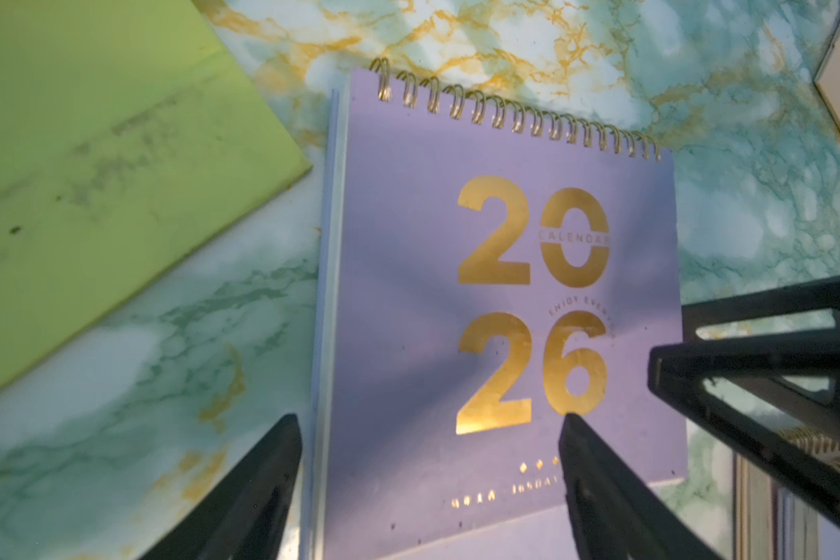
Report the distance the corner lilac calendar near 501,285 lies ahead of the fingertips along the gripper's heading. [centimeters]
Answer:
Close to 4.2 centimeters.
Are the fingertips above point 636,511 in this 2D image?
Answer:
Yes.
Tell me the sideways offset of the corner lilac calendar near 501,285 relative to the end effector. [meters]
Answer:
About 0.028 meters to the right.
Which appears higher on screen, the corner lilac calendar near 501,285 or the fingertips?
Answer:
The corner lilac calendar near 501,285 is higher in the shot.
